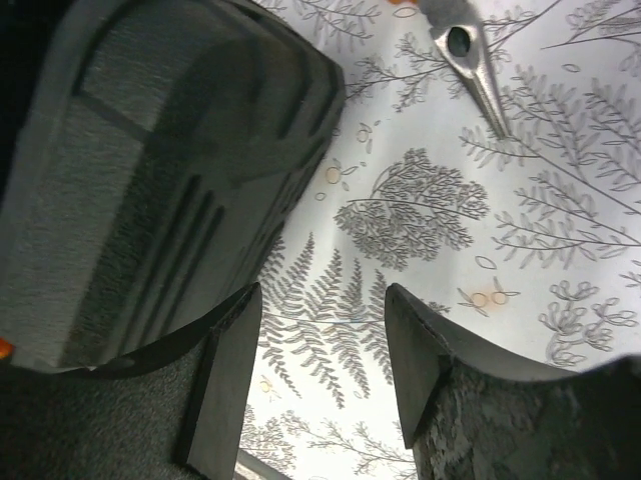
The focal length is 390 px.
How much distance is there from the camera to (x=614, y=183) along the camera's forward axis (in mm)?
148

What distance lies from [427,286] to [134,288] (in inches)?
5.22

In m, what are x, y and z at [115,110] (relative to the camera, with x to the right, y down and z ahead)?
(-0.043, -0.028, 0.081)

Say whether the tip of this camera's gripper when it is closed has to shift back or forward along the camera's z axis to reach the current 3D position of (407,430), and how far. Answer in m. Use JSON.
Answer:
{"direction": "back", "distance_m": 0.041}

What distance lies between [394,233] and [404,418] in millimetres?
100

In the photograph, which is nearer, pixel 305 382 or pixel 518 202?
pixel 518 202

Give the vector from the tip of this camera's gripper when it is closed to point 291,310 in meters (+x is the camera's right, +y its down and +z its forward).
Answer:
(-0.019, 0.021, 0.085)

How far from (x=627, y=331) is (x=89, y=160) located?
19.0cm

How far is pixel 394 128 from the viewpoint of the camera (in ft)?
0.62

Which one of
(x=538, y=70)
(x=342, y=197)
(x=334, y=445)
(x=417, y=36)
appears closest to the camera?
(x=538, y=70)

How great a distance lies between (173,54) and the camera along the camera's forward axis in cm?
8.1

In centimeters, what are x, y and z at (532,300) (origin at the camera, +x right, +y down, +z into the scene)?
(8.9, 2.4, 16.7)

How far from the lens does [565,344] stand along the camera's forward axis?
0.534 ft

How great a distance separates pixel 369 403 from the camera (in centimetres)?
21.5

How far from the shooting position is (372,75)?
0.625 ft

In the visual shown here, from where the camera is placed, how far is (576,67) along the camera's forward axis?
0.15 m

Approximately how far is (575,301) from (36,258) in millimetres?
186

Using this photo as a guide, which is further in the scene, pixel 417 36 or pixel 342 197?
pixel 342 197

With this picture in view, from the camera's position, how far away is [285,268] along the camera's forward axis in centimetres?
23.3

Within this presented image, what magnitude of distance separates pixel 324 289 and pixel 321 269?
11 millimetres

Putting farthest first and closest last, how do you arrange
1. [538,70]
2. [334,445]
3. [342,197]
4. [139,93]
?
[334,445] → [342,197] → [538,70] → [139,93]

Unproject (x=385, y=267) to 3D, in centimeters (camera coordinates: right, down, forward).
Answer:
(3.1, 1.2, 20.0)

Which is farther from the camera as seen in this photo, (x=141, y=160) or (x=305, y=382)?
(x=305, y=382)

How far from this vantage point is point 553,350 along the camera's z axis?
0.17 m

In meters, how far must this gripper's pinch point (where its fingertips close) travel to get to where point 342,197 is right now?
0.07

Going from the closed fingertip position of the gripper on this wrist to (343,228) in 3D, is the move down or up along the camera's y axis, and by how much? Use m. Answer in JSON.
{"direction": "up", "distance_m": 0.027}

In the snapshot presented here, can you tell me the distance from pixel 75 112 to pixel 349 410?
0.20 m
